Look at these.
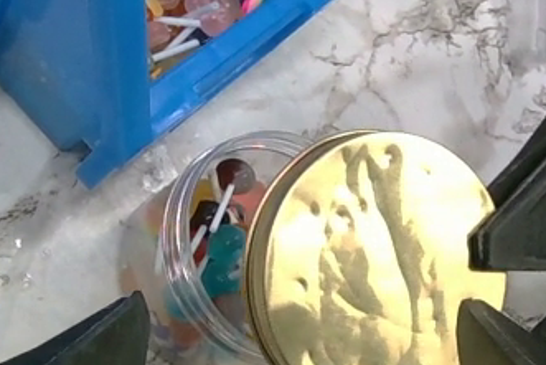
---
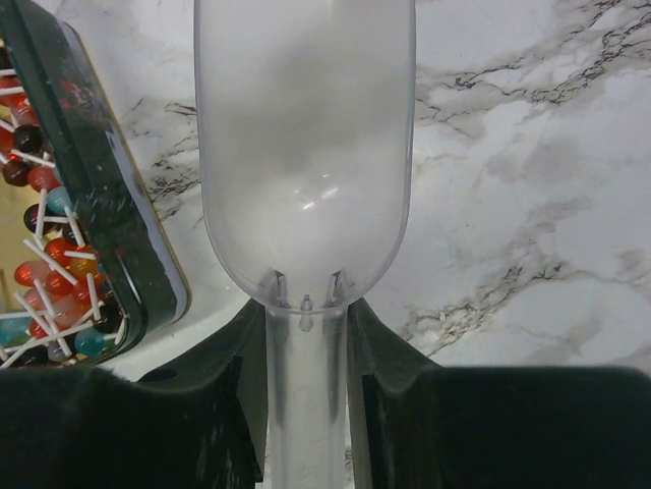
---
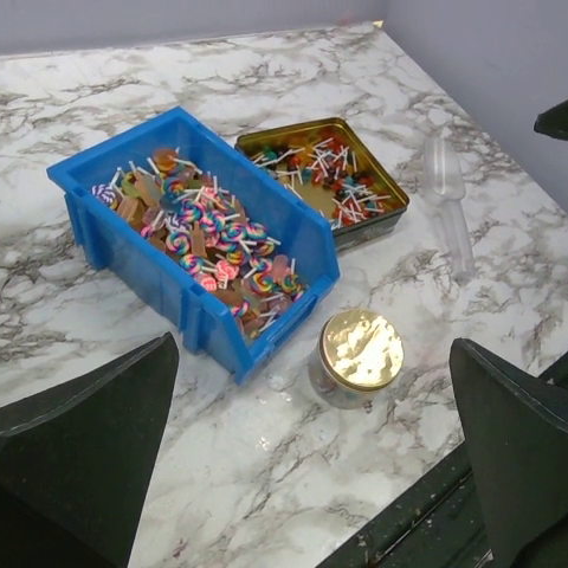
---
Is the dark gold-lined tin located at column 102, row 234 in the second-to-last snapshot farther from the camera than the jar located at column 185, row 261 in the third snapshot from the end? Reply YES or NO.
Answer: NO
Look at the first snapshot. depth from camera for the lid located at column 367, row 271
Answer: ~181mm
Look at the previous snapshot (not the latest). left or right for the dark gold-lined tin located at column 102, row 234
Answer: Left
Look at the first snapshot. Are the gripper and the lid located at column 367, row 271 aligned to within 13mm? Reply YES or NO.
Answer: NO
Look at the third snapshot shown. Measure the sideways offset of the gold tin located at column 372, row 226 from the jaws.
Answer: Right: 54mm
